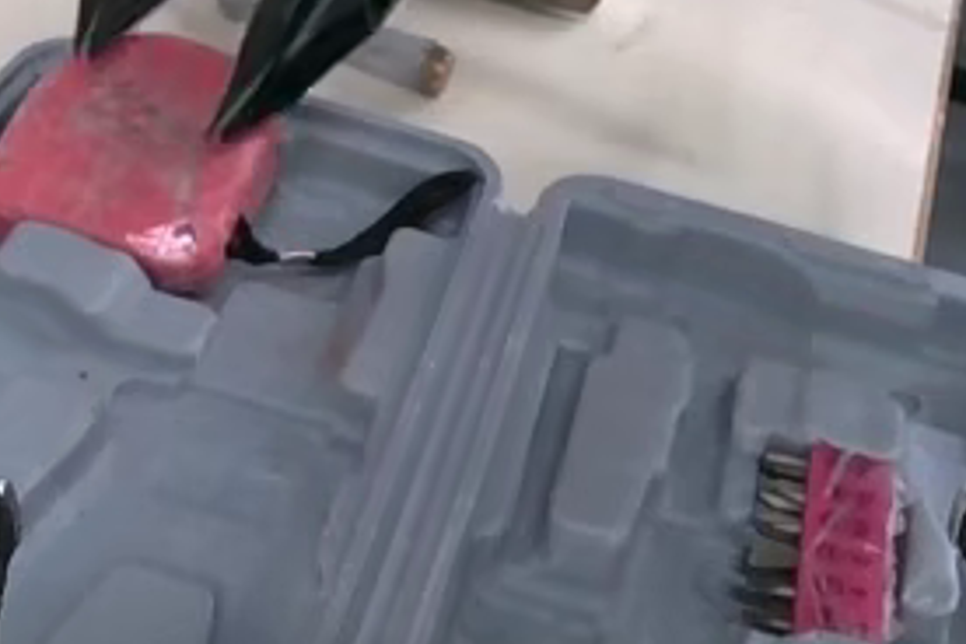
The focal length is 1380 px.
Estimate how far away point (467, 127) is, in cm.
35.9
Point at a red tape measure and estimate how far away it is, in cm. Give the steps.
Position in the image: (124, 162)
Edge pixels: (15, 119), (266, 186)
Size in pixels = sqrt((266 - 15)**2 + (186 - 119)**2) = 260 px
True size ~ 5.9 cm
Distance = focal length * true size / size in pixels = 1380 * 5.9 / 260 = 31.3 cm
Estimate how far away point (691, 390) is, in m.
0.286
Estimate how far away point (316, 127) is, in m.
0.328
